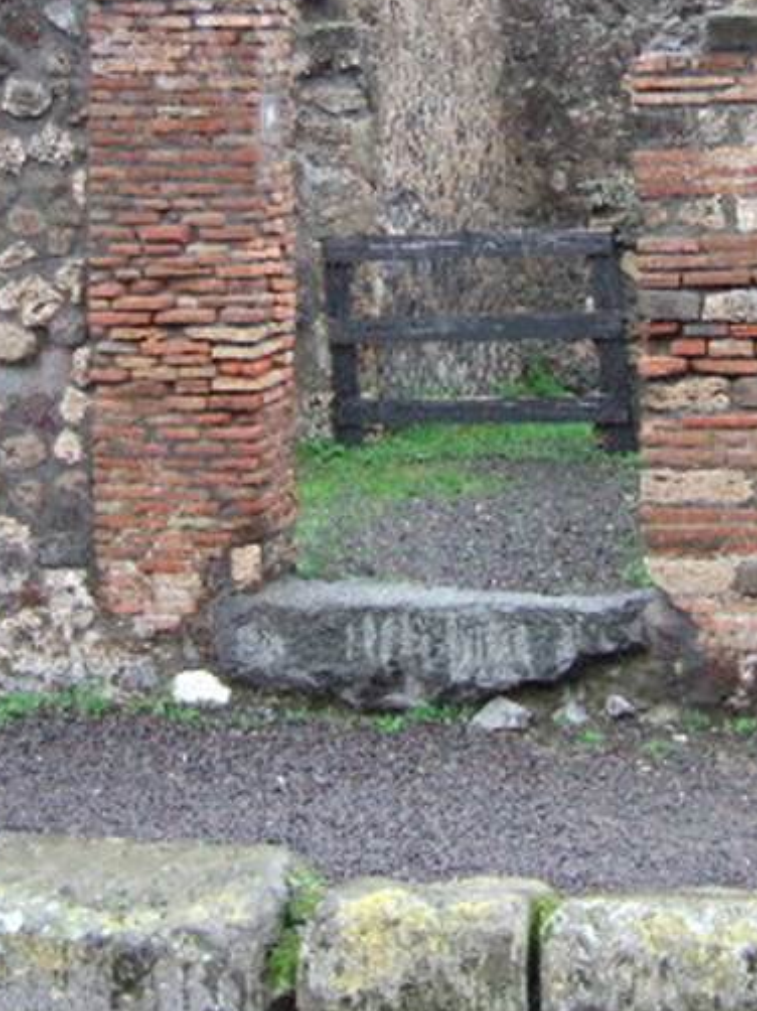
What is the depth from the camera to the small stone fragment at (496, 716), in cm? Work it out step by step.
Edge pixels: (467, 720), (533, 717)
Physical size across the view ≈ 18.4 cm
Size in the image = √((533 − 467)² + (720 − 717)²) = 66 px
Focal length ≈ 1870 px
Depth = focal length × physical size / size in the image = 1870 × 18.4 / 66 = 521.3 cm
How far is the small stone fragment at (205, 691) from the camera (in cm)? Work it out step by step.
Edge pixels: (169, 687), (232, 690)
Physical size across the view ≈ 18.2 cm
Size in the image = √((232 − 169)² + (690 − 687)²) = 63 px
Depth = focal length × physical size / size in the image = 1870 × 18.2 / 63 = 540.2 cm
